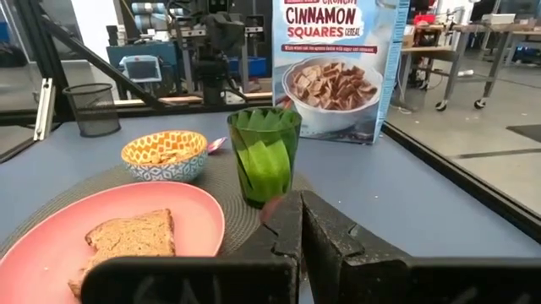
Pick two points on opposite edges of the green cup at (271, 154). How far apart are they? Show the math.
True size ≈ 7.1 cm
Endpoints: (237, 161), (296, 150)
Size in the image = √((296 − 237)² + (161 − 150)²) = 60 px
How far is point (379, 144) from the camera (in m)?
0.524
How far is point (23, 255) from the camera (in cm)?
25.1
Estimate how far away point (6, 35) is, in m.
3.577
